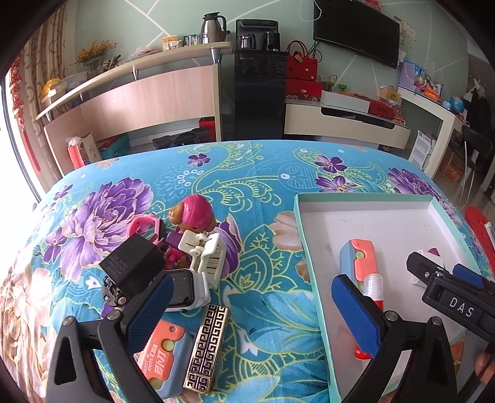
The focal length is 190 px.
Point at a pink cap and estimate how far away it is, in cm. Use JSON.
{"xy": [196, 214], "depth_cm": 16.8}
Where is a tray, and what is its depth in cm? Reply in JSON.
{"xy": [401, 224], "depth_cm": 22.2}
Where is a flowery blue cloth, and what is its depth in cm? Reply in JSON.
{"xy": [272, 360], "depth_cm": 12.3}
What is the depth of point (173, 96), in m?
1.054
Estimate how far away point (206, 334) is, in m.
0.129
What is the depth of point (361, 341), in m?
0.065
